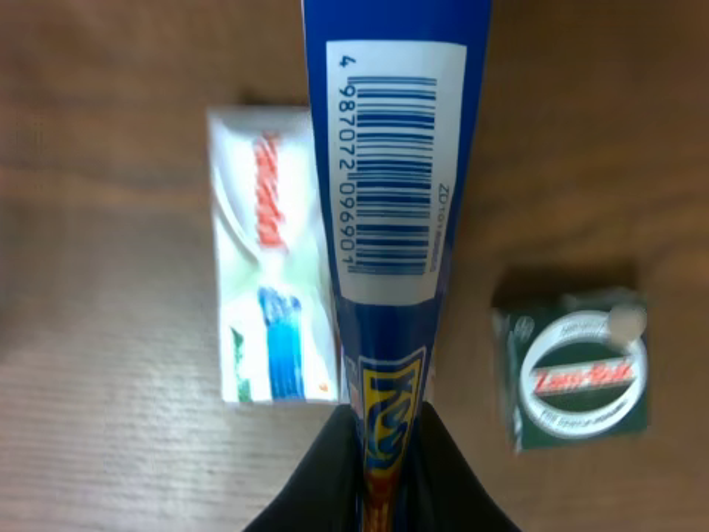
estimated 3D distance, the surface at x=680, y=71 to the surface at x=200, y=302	245 millimetres.
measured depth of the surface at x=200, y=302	230 millimetres.
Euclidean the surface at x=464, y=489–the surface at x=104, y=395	226 millimetres.
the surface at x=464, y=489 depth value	61 millimetres.
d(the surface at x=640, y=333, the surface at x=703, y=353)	59 millimetres.
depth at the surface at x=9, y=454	244 millimetres.
